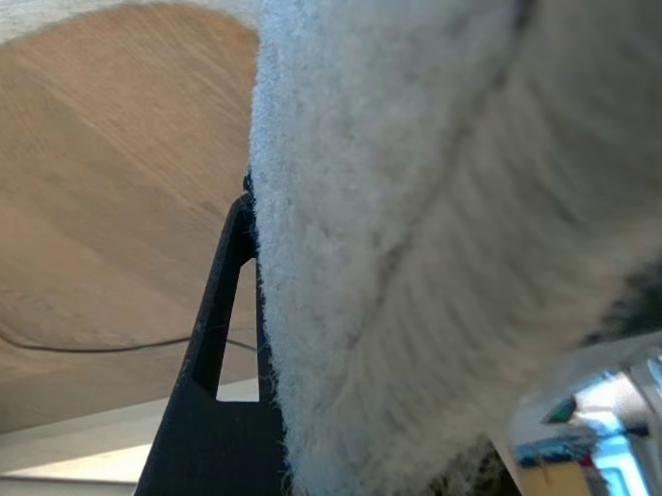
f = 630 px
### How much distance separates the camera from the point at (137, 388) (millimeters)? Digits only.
1185

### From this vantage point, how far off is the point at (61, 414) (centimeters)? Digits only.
126.7

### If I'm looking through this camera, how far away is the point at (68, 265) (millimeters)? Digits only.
693

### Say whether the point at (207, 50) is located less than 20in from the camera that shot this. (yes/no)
yes

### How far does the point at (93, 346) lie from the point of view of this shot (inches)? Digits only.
37.6

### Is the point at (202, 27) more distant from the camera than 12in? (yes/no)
yes

